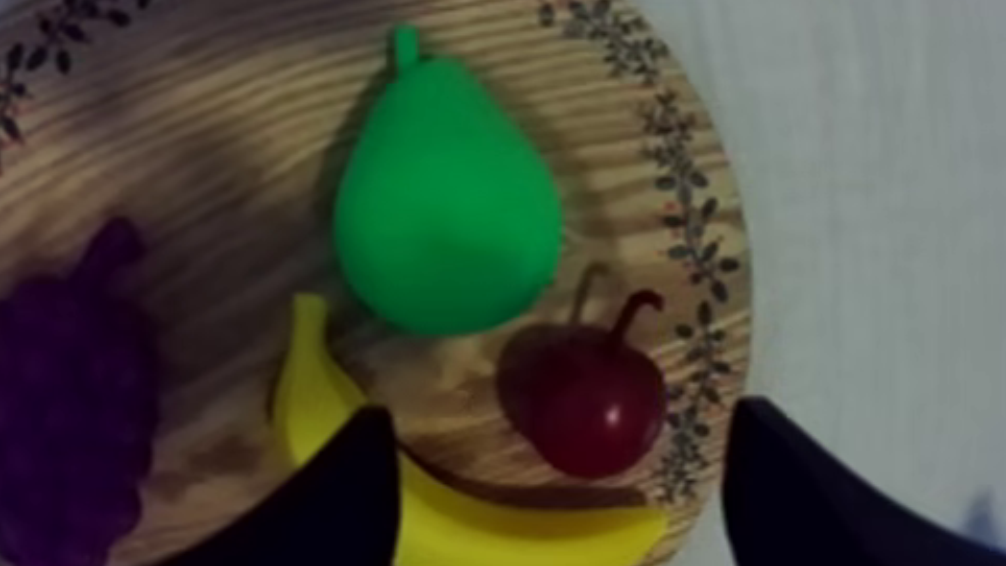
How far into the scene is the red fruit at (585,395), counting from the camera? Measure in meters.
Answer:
0.271
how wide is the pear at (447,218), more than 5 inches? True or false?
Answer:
False
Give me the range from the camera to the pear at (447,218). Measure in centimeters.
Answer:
23.0
